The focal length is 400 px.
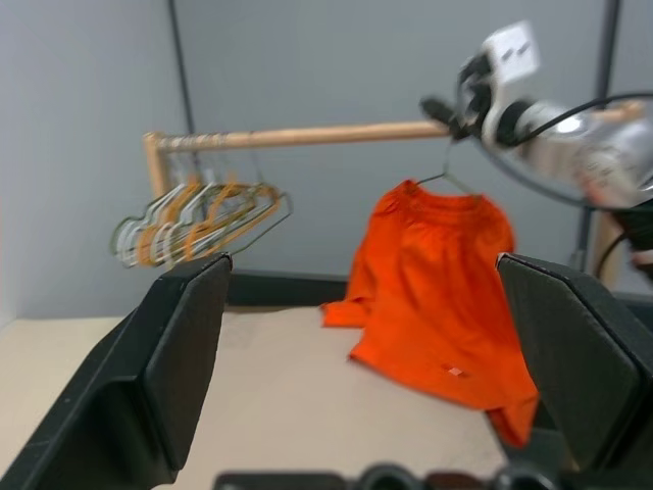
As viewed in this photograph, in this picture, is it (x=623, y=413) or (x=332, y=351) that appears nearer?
(x=623, y=413)

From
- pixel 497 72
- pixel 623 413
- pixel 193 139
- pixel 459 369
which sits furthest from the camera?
pixel 193 139

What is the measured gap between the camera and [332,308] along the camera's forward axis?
0.691m

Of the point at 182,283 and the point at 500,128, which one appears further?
the point at 500,128

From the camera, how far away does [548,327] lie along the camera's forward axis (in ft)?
0.272

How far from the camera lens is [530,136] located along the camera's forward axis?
36.7 centimetres

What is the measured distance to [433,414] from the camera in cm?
45.4

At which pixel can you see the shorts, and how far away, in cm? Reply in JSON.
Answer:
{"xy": [439, 276], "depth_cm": 63.8}

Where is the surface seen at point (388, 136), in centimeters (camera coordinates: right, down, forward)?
(9.5, -17.2, 61.7)

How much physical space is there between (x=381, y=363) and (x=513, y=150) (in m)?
0.314

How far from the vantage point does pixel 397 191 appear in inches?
28.52

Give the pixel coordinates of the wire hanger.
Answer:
(447,175)

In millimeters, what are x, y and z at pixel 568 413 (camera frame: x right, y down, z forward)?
(47, 33, 77)

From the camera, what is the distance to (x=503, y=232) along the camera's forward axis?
2.016 feet

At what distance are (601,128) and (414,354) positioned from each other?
0.344 metres

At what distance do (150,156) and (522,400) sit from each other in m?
0.682

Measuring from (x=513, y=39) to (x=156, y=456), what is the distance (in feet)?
1.439

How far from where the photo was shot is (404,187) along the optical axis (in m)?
0.719

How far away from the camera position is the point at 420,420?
1.473 ft

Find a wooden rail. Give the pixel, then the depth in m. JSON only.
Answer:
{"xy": [305, 134], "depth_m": 0.651}
